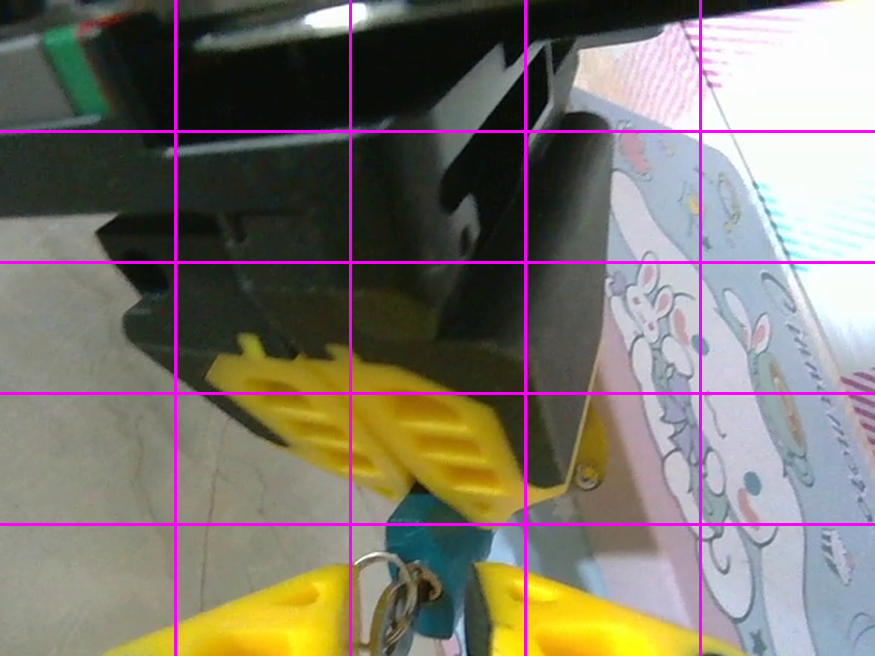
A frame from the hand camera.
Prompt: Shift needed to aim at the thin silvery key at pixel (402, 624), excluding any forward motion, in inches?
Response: left by 0.1 and down by 0.2

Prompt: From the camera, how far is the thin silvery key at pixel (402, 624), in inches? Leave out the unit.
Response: 3.7

